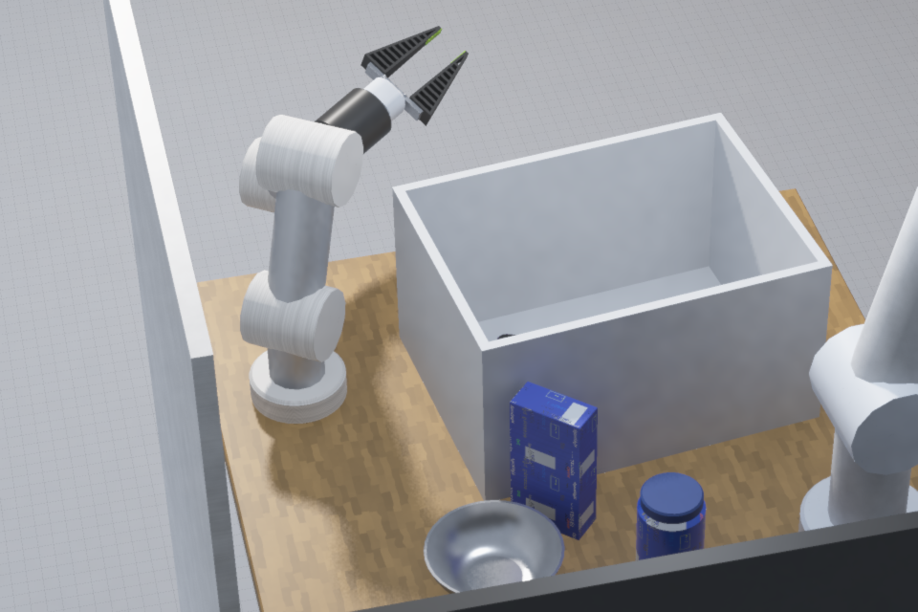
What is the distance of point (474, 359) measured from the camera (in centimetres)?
284.2

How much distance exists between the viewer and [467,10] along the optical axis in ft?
17.309

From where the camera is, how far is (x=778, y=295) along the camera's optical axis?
290.1cm

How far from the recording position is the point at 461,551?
2.876 metres

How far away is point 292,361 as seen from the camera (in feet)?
9.900

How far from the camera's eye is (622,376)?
2.897 metres

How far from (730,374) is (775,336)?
0.066 m

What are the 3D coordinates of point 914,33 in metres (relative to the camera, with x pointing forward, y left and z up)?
(5.179, -0.875, 0.522)

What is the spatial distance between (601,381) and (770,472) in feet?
0.763

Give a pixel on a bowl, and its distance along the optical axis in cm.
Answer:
(492,546), 288.6 cm

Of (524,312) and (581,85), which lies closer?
(524,312)

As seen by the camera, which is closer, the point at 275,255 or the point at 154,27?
the point at 275,255

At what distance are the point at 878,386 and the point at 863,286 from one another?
6.288ft

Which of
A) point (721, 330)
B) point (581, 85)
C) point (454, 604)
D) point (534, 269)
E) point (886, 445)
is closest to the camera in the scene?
point (454, 604)

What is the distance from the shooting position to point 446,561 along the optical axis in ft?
9.376

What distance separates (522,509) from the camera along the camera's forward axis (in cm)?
287.8

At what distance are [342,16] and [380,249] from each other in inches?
28.91

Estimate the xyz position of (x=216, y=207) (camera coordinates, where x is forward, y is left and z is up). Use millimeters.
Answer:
(4807, 432, 175)
